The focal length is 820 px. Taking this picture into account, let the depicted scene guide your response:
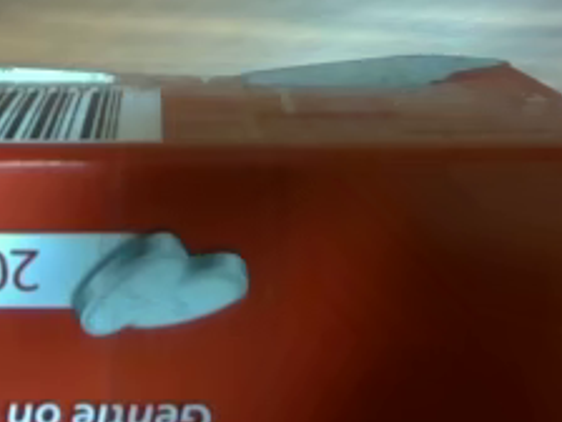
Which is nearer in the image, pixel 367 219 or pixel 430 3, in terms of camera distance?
pixel 367 219

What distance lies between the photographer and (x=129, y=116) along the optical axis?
5.9 cm

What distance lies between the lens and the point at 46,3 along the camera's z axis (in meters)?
0.322

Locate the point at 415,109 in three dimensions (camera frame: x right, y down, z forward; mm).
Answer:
(10, -8, 65)

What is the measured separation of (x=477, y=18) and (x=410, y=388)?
26.3cm

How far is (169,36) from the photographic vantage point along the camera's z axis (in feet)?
1.043

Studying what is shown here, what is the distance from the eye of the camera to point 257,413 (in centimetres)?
6.3

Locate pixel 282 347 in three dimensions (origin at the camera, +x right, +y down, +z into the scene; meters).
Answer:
(0.000, 0.010, 0.061)

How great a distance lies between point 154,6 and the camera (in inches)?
12.50

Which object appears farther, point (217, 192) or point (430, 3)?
point (430, 3)

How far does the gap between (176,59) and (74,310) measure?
0.272 m

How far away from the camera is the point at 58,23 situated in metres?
0.322

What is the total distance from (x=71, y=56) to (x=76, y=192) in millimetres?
286

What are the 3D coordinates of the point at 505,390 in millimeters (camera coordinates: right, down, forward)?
(16, 13, 66)

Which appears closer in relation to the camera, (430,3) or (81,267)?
(81,267)

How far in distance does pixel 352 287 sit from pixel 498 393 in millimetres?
15

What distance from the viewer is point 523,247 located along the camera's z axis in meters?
0.060

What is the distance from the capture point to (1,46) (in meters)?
0.326

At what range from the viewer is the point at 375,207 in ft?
0.187
